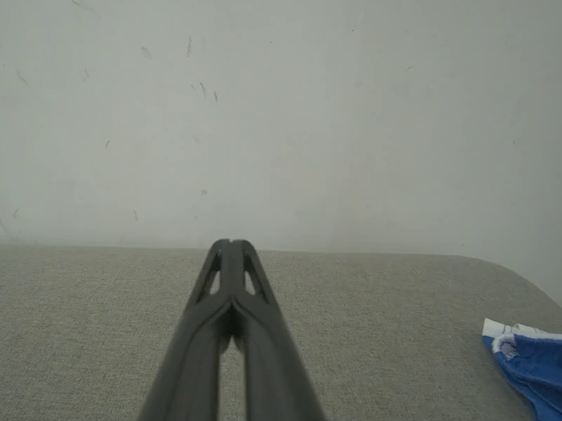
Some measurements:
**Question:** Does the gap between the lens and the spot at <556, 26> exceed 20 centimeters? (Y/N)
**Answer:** Y.

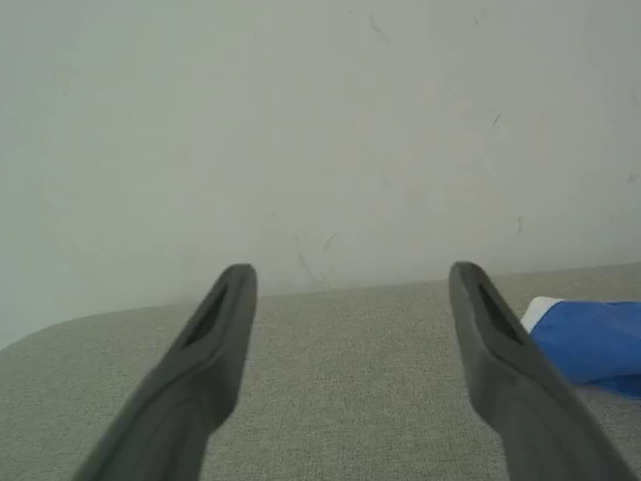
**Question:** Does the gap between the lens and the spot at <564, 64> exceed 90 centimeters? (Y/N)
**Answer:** N.

